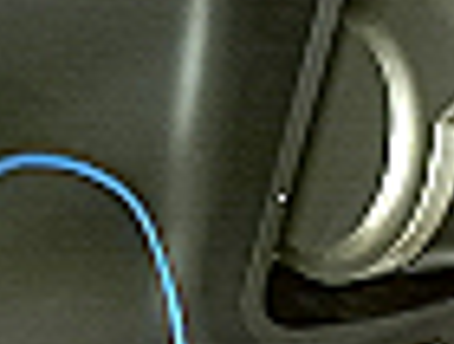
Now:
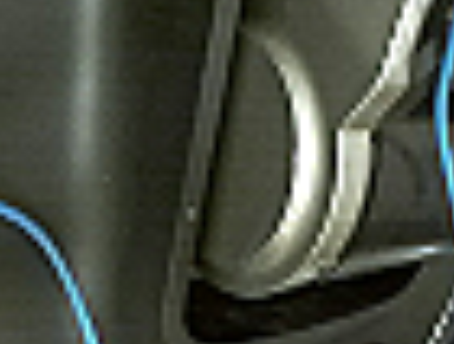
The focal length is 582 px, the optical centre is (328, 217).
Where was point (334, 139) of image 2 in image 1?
[430, 132]
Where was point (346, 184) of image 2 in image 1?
[438, 179]
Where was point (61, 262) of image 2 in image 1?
[153, 234]
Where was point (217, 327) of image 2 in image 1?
[292, 310]
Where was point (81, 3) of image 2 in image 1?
out of view
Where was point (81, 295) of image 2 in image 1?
[170, 270]
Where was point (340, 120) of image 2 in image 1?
[437, 113]
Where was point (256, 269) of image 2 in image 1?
[339, 256]
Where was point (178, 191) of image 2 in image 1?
[268, 178]
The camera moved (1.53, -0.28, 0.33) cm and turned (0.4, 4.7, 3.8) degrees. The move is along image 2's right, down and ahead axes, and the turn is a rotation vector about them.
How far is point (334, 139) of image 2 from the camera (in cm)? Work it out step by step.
Same point in image 1: (430, 132)
Lens distortion: small
With the camera's turn undone = (430, 132) rotated by (-0.4, -4.7, -3.8) degrees = (376, 132)
Shift in x = 376 - 334 = 42 px
Pixels from centre = 376 - 328 = 48 px
Depth = (focal length × move right - pixels from centre × move ahead) / shift = (582 × 1.53 - 48 × 0.33) / 42 = (890.46 - 15.84) / 42 = 874.62 / 42 = 20.8 cm
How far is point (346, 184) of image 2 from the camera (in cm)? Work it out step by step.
Same point in image 1: (438, 179)
Lens distortion: small
With the camera's turn undone = (438, 179) rotated by (-0.4, -4.7, -3.8) degrees = (387, 178)
Shift in x = 387 - 346 = 41 px
Pixels from centre = 387 - 328 = 59 px
Depth = (focal length × move right - pixels from centre × move ahead) / shift = (582 × 1.53 - 59 × 0.33) / 41 = (890.46 - 19.47) / 41 = 870.99 / 41 = 21.2 cm
